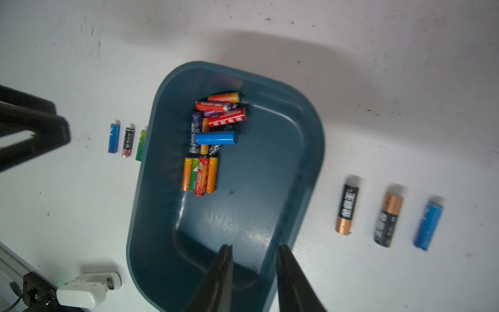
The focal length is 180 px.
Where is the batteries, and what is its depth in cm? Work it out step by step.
Position in the image: (211, 140)
Edge pixels: (195, 138), (237, 137)
Size in pixels = √((237 − 195)² + (138 − 137)²) = 42 px
Real size ≈ 5.1 cm
Depth = focal length × real size / size in pixels = 180 × 5.1 / 42 = 21.9 cm
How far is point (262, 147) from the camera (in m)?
0.202
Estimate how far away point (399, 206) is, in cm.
16.2
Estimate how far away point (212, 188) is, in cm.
22.1
